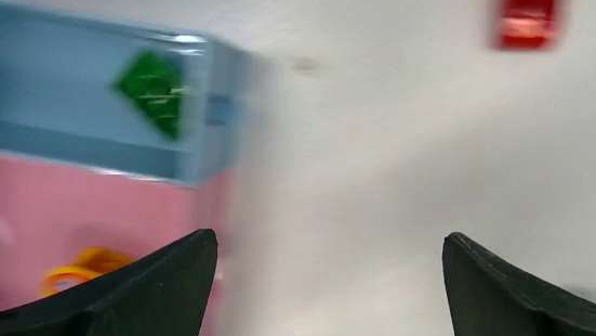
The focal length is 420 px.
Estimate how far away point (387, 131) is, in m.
0.27
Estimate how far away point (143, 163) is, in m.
0.27
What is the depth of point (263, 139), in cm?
27.3
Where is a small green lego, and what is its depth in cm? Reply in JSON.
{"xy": [153, 81], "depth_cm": 25.9}
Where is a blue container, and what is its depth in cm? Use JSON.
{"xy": [63, 112], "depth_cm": 27.0}
